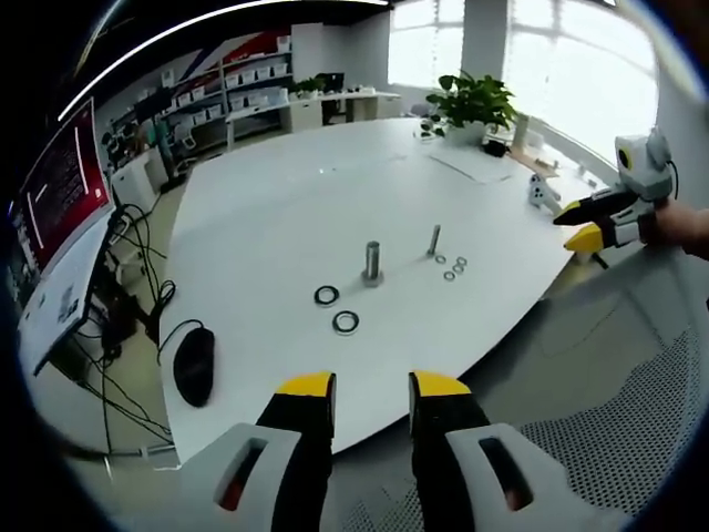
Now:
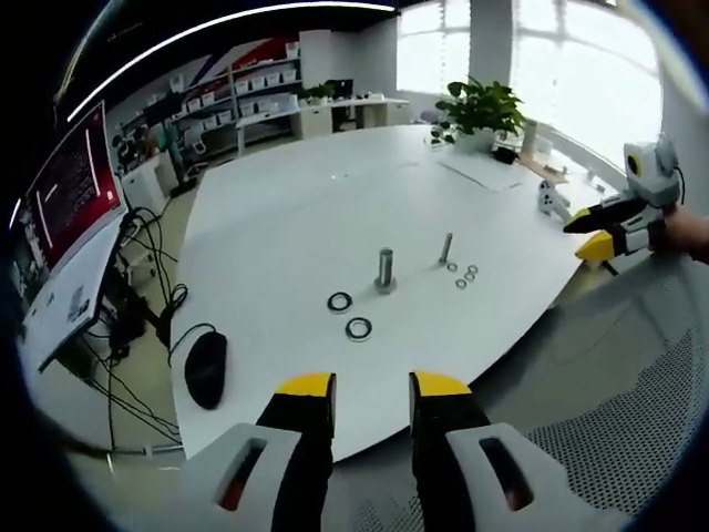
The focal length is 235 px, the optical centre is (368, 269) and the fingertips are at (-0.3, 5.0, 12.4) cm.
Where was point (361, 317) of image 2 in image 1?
[348, 310]
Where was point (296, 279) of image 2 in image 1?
[283, 274]
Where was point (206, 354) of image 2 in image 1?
[194, 350]
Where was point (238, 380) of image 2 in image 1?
[227, 377]
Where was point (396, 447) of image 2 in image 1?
[384, 442]
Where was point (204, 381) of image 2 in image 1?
[193, 379]
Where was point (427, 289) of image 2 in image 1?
[414, 282]
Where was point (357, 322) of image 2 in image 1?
[344, 316]
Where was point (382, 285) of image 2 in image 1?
[369, 278]
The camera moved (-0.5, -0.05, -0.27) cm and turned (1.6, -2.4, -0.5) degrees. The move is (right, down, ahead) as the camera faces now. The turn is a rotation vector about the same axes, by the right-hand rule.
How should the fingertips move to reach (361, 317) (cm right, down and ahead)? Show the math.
Same point in image 1: (348, 310)
Lens distortion: small
With the camera's turn undone = (348, 310) rotated by (-1.6, 2.4, 0.5) degrees = (357, 317)
Disparity in x = 357 - 361 = -4 px, too small to triangulate
Depth by eye ≈ 31.4 cm
Right of the camera = (x - centre x) · depth / focal length = (361 - 368) · 31.4 / 235 = -0.9 cm
Down from the camera = (y - centre y) · depth / focal length = (317 - 269) · 31.4 / 235 = 6.4 cm
Offset = (right, down, depth) - fingertips = (-0.9, 6.4, 31.4) - (-0.3, 5.0, 12.4) = (-0.6, 1.4, 19.0) cm
Would closing now pinch that exact spot? no
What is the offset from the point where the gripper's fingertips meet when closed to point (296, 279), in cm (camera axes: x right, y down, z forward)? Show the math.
Same point in image 1: (283, 274)
Lens distortion: small
With the camera's turn undone = (283, 274) rotated by (-1.6, 2.4, 0.5) degrees = (294, 280)
Disparity in x = 294 - 296 = -2 px, too small to triangulate
Depth by eye ≈ 36.5 cm
Right of the camera ≈ -11.6 cm
Down from the camera ≈ 1.6 cm
Offset = (right, down, depth) - fingertips = (-11.6, 1.6, 36.5) - (-0.3, 5.0, 12.4) = (-11.3, -3.4, 24.1) cm
Would closing now pinch that exact spot? no
